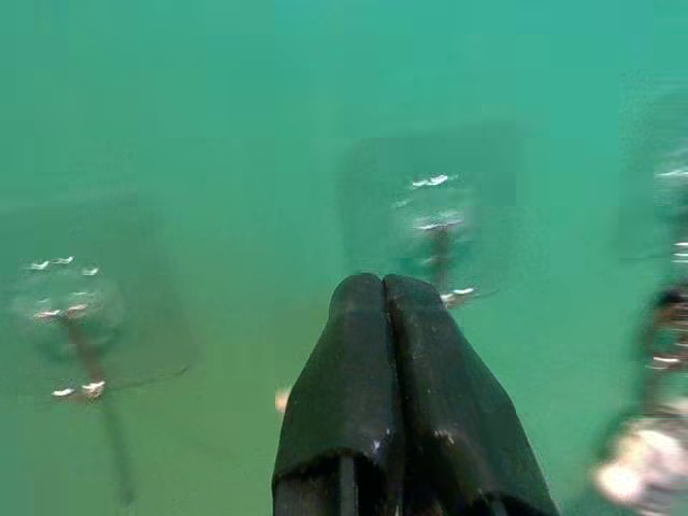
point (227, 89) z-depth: 10.3 centimetres
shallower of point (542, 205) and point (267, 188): point (267, 188)
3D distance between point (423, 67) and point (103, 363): 11.8 centimetres
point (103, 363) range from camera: 12.3 centimetres
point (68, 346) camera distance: 11.8 centimetres
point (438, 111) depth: 11.6 centimetres
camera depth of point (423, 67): 11.1 centimetres
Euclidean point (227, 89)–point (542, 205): 9.7 centimetres
